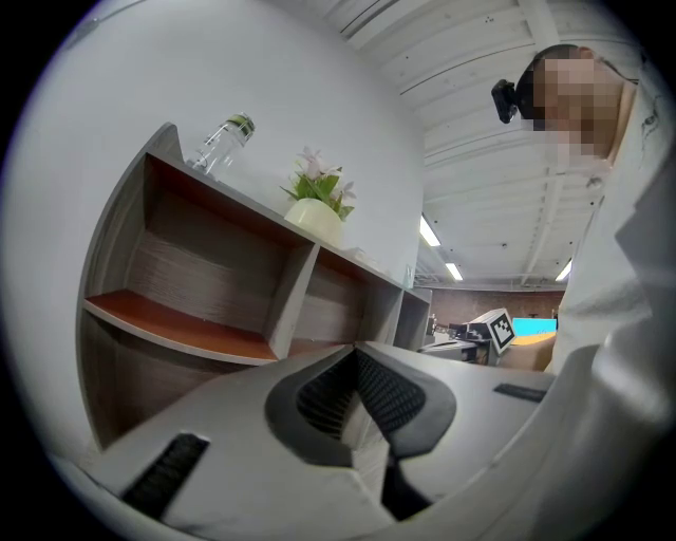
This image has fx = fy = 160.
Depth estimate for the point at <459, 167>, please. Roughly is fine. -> About 1.35 metres
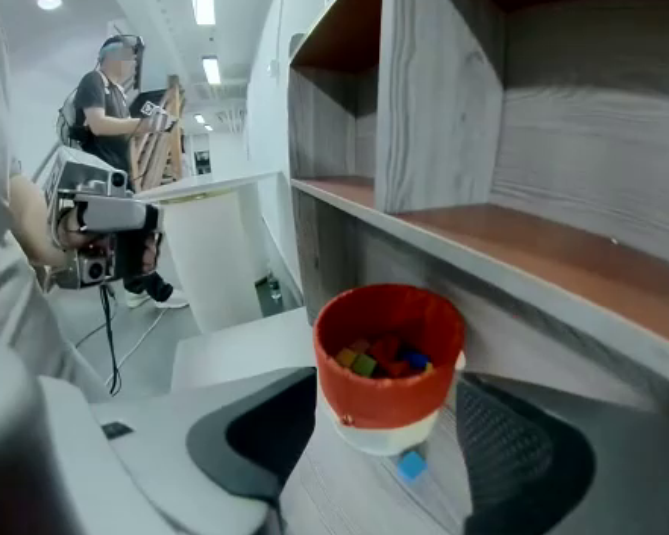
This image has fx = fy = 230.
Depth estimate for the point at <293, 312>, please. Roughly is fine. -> About 0.60 metres
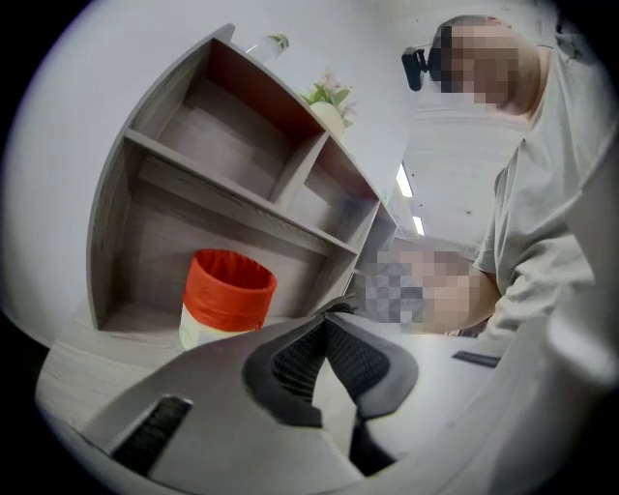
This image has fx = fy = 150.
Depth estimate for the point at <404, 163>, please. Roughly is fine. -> About 2.05 metres
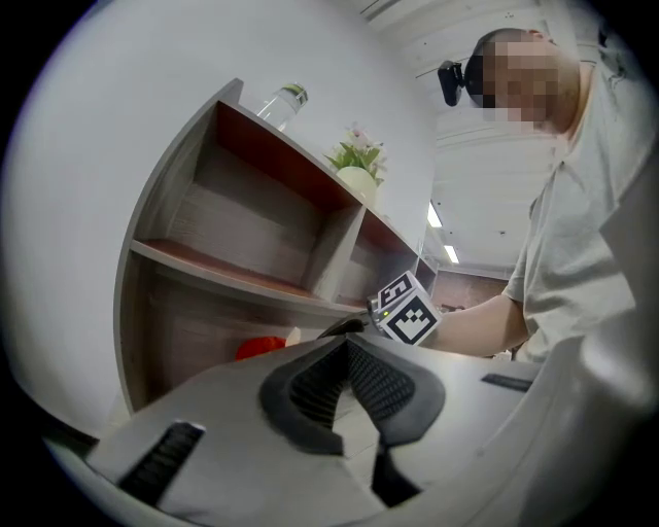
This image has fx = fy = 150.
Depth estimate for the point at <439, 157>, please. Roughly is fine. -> About 1.47 metres
